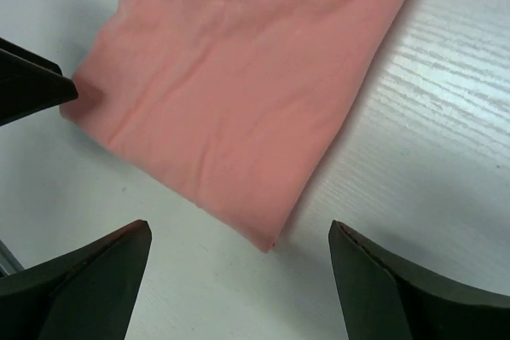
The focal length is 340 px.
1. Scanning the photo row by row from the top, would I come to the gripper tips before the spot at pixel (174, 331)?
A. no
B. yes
B.
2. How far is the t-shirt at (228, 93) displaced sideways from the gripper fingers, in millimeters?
left 13 millimeters
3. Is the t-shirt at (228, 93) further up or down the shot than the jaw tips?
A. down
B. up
B.
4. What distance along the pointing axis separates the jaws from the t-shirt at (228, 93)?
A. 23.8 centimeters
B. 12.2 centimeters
B.
